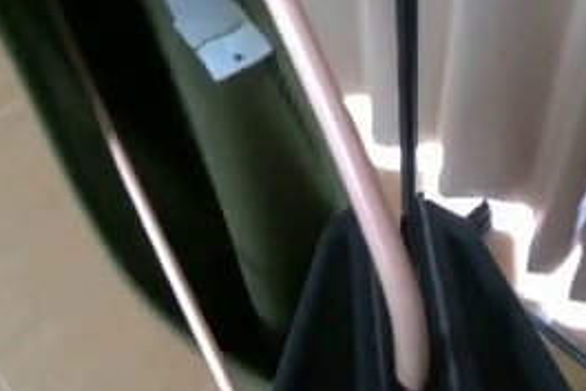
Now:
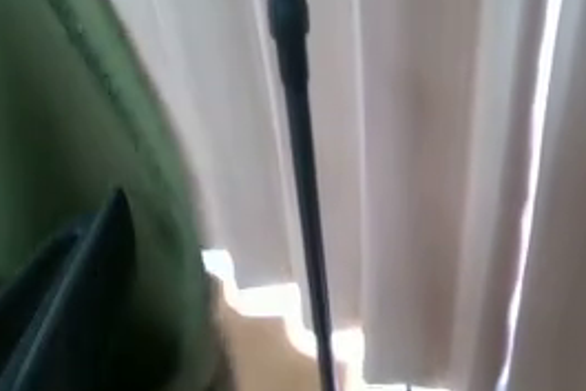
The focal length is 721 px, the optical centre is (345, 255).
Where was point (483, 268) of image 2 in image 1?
[585, 77]
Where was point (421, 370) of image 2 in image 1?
[501, 181]
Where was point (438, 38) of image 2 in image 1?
out of view
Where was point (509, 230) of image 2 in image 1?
out of view
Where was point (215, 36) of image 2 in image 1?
out of view
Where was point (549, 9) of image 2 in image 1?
out of view
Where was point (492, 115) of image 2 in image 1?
out of view
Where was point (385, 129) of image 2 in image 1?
out of view
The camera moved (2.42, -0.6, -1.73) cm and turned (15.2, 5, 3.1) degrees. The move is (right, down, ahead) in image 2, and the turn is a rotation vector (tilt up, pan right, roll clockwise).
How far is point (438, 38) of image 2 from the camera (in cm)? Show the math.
In image 1: out of view, so can't triangulate
Depth by eye ≈ 65.6 cm
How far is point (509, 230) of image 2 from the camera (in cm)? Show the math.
In image 1: out of view, so can't triangulate
Depth by eye ≈ 77.6 cm
